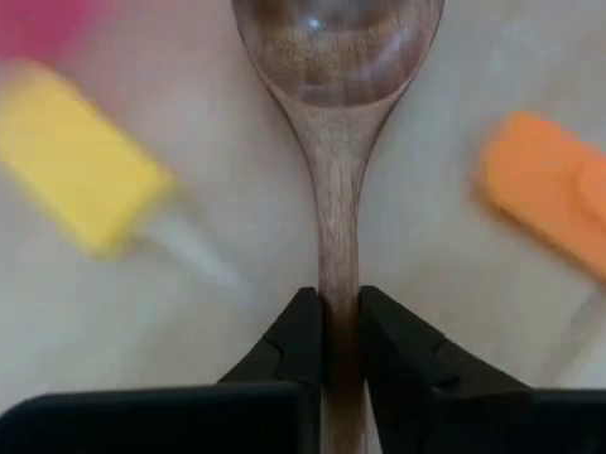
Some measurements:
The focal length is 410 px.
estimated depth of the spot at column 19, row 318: 12.2 cm
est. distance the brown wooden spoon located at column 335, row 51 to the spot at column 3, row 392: 13.7 cm
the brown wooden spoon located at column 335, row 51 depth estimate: 10.9 cm
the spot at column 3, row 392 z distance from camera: 11.9 cm
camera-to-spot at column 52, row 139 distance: 12.6 cm
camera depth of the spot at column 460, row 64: 13.3 cm
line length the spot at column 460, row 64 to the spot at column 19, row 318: 16.0 cm
